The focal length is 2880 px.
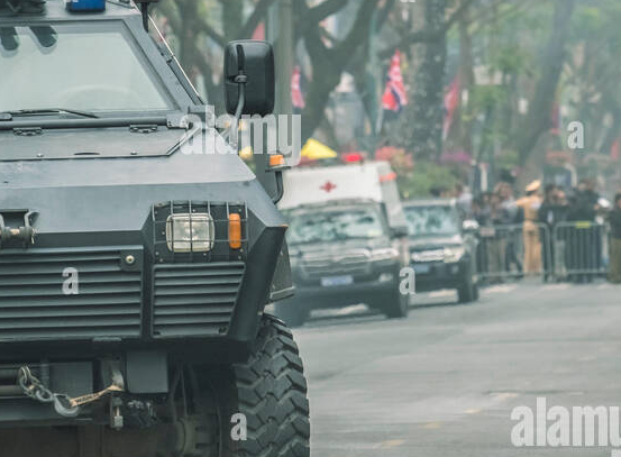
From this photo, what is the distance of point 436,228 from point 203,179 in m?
34.9

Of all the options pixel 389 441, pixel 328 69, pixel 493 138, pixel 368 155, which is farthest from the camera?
pixel 493 138

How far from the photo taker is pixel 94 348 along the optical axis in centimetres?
1165

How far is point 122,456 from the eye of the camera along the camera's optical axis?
1211cm

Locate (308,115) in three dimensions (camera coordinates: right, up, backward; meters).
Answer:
(-0.04, 1.92, -48.65)

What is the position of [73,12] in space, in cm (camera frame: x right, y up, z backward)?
(-107, 97, -1293)

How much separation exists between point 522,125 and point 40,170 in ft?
200

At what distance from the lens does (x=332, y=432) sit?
21.8 m

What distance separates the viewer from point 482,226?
5460cm

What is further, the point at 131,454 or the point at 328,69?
the point at 328,69

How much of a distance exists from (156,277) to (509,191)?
44.5 m

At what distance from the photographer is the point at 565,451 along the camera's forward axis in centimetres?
1974

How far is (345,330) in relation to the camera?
3920 centimetres

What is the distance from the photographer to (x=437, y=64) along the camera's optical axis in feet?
200

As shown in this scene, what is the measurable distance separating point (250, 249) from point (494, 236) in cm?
4300

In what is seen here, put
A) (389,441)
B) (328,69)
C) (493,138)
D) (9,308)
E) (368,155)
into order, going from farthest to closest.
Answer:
1. (493,138)
2. (368,155)
3. (328,69)
4. (389,441)
5. (9,308)

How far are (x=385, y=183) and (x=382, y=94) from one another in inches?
1074

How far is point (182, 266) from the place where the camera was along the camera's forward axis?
11.6m

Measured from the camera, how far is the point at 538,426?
2199 cm

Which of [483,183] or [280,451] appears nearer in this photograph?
[280,451]

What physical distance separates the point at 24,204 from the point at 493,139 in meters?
66.7

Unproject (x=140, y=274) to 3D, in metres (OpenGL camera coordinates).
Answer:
(-0.68, -0.19, -11.58)

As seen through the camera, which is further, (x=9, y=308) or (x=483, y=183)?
(x=483, y=183)
